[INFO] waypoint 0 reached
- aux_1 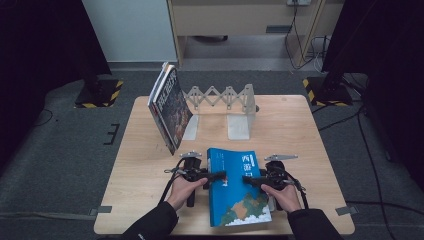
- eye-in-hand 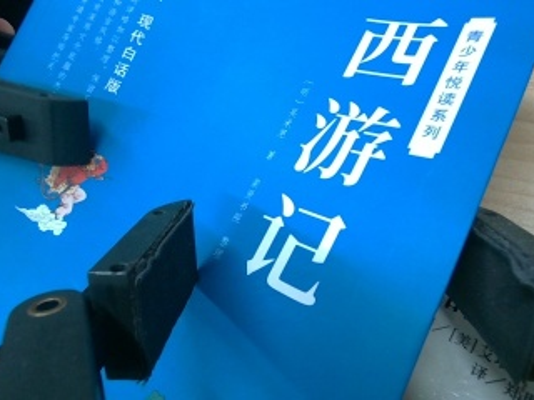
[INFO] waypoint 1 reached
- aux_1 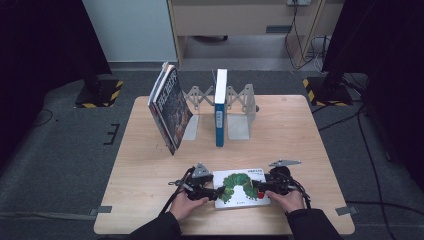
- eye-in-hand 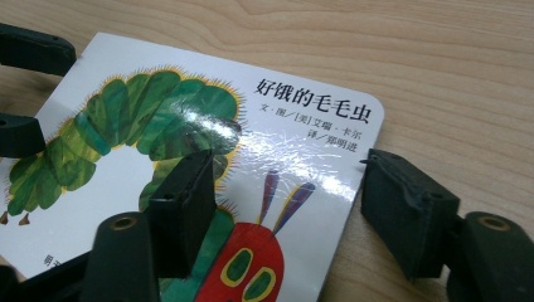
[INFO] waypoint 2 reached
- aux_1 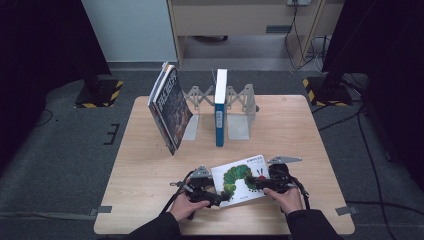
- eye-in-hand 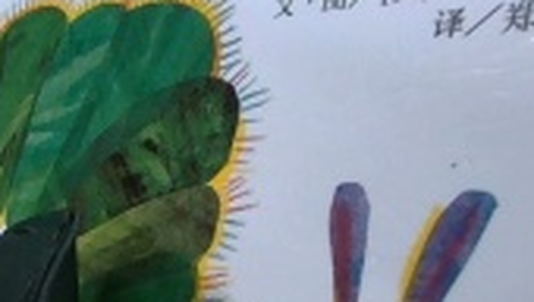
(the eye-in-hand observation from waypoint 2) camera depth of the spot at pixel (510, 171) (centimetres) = 7.3
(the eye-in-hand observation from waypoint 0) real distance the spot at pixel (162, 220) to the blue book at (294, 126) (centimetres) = 5.4
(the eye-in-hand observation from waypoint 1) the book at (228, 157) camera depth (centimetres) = 10.1
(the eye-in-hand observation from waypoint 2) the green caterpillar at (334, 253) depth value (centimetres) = 8.0
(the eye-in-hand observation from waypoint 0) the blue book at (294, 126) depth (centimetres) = 11.6
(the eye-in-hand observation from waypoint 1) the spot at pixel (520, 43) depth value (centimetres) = 11.5
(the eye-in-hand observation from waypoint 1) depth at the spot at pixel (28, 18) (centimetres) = 23.6
